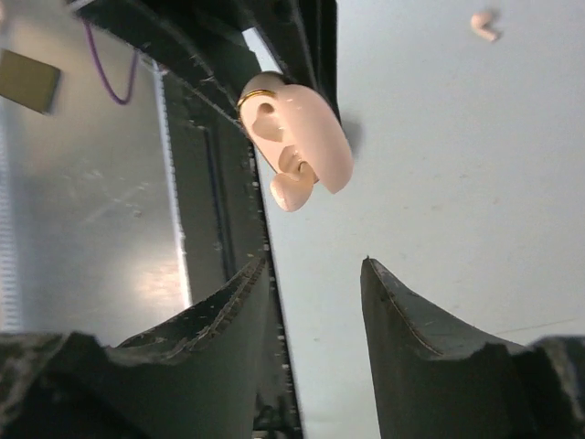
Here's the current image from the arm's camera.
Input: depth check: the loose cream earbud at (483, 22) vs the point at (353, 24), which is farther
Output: The point at (353, 24).
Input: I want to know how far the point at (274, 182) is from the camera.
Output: ~17.4 centimeters.
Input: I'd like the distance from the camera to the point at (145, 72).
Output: ~55.4 centimeters.
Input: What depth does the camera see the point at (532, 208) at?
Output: ~34.4 centimeters.
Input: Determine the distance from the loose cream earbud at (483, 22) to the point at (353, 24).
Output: ~13.5 centimeters.
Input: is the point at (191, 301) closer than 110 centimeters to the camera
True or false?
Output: True.
